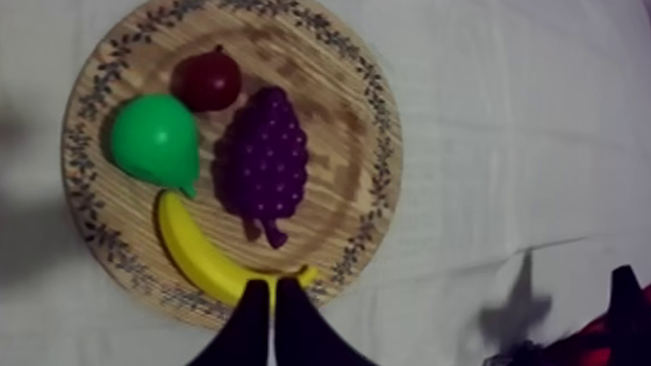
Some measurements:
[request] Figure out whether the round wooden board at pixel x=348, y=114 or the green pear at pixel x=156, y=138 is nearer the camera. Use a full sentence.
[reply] Looking at the green pear at pixel x=156, y=138 and the round wooden board at pixel x=348, y=114, what sits nearer the lens is the green pear.
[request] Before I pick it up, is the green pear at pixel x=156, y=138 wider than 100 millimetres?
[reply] no
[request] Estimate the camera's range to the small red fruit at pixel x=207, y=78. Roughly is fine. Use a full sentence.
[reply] The estimated depth of the small red fruit at pixel x=207, y=78 from the camera is 35 centimetres.
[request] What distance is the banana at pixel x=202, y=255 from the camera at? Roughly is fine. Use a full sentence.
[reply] The banana at pixel x=202, y=255 is at a depth of 35 centimetres.
